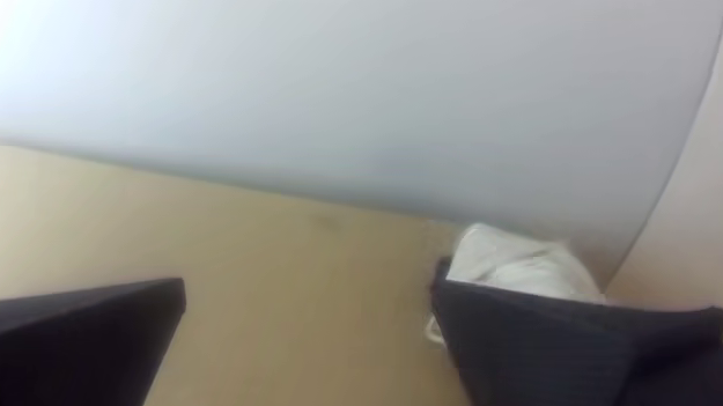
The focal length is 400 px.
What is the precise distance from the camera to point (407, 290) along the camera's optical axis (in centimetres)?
42.4

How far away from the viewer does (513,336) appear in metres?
0.073

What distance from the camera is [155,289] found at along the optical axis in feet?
0.274

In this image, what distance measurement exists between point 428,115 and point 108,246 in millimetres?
458

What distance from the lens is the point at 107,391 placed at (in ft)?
0.200

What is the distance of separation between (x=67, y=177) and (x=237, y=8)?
35.7 centimetres

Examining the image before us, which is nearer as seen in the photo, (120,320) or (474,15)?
(120,320)

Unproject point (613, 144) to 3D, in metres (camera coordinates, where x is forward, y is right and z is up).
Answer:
(0.559, 0.422, 0.092)

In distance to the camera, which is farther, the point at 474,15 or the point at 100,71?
the point at 100,71

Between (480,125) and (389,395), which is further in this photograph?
(480,125)

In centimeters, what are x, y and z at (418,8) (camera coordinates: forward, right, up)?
(46.9, 7.9, 25.0)

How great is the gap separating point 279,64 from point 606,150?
0.536 m

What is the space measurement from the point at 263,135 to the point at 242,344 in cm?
34.6

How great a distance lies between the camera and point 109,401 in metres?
0.061

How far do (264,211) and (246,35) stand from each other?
0.804 feet

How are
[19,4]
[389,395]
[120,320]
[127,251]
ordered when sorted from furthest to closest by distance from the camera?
[19,4], [127,251], [389,395], [120,320]

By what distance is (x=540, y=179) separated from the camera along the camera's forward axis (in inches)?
23.89

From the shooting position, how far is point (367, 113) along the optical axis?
55.9cm

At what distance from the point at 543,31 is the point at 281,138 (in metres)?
0.417

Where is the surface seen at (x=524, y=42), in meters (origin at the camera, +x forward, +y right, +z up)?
(0.482, 0.229, 0.215)

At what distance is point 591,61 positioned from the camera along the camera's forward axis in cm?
48.6

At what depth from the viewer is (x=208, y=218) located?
46.5cm

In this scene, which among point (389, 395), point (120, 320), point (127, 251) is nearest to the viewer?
point (120, 320)
